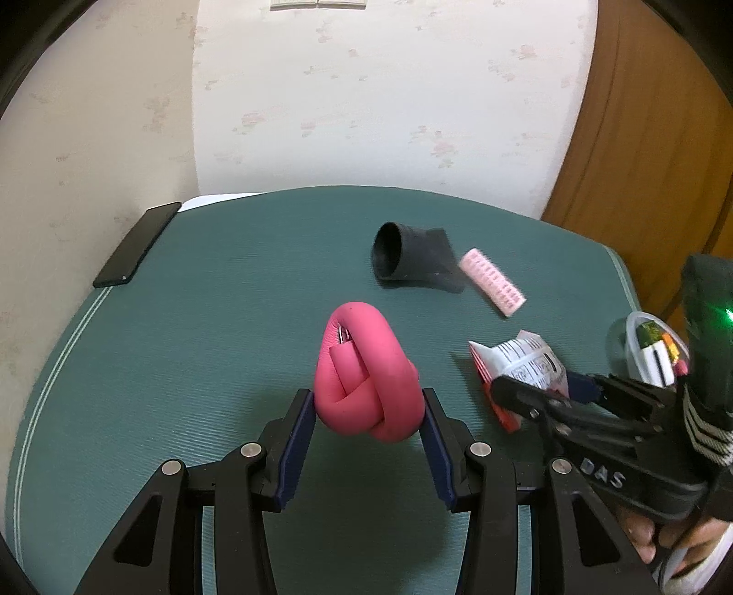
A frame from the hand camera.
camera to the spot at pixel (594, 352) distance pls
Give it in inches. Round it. I'd estimate 9 in.
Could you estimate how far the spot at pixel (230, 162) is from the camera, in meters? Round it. Maybe 0.45 m.
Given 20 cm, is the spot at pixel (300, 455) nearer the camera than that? yep
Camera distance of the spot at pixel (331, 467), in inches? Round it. I'd say 6 in.
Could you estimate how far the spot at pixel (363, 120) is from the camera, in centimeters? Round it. Estimated at 43 cm.
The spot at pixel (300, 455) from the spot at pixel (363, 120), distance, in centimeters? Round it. 54 cm
